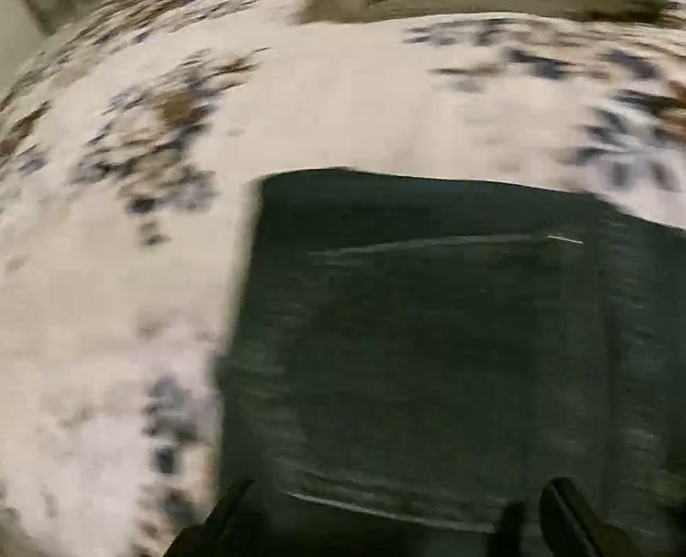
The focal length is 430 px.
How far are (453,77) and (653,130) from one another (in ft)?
0.47

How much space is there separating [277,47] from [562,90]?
0.24 metres

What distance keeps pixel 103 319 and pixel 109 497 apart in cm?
10.7

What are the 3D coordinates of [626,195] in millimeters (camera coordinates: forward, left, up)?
(203, -160, 57)

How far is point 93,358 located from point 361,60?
279 millimetres

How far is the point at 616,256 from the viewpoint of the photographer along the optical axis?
0.17 meters

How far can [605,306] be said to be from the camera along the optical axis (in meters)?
0.16

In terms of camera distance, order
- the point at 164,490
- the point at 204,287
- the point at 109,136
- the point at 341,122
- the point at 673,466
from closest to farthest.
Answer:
the point at 673,466, the point at 164,490, the point at 204,287, the point at 341,122, the point at 109,136

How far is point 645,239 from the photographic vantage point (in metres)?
0.18

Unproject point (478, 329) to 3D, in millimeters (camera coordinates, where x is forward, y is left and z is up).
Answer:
(168, -56, -20)

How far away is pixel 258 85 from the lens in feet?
1.03

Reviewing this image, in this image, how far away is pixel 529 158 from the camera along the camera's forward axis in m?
0.23

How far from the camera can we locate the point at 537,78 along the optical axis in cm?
25.7

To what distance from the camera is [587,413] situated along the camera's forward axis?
139 mm

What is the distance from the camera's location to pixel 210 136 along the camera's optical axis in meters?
0.30

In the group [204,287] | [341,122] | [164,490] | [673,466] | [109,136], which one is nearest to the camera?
[673,466]

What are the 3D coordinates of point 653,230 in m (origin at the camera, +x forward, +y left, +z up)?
(0.180, -0.161, 0.034)

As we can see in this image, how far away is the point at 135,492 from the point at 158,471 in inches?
0.91

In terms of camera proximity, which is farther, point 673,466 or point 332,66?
point 332,66

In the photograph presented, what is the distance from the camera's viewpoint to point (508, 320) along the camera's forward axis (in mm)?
167

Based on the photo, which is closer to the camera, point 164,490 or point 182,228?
point 164,490

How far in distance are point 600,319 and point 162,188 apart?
280mm
